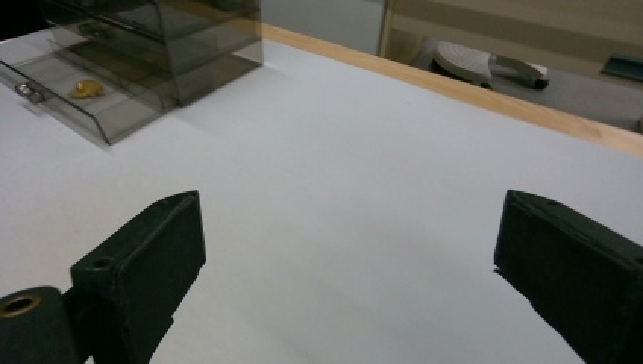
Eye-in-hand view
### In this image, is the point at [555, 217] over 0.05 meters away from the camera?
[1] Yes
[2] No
1

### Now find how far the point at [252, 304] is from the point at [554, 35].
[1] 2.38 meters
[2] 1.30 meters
2

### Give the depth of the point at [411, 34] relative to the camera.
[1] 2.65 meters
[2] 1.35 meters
2

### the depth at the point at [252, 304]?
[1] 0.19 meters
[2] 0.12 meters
1

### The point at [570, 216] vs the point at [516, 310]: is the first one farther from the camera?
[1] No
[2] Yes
1

